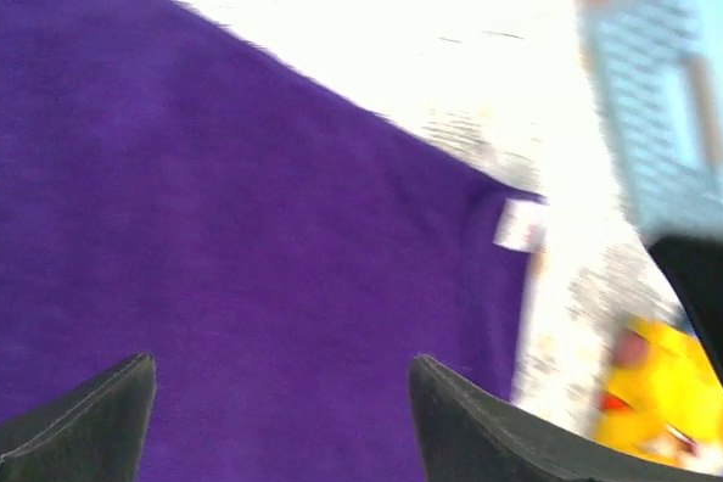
Only counting the approach direction, the purple towel at 77,191 is forward of the fingertip plane by 132 mm.
Laterally, the light blue perforated basket at 698,60 lies away from the gripper tips by 286 mm right.
In the left-right direction, the white tag at 521,222 is displaced from the claw by 187 mm right.
Compared with the jaws, the purple towel at 77,191 is off to the left.
Along the tool axis, the light blue perforated basket at 698,60 sits beyond the tool tip by 278 mm.
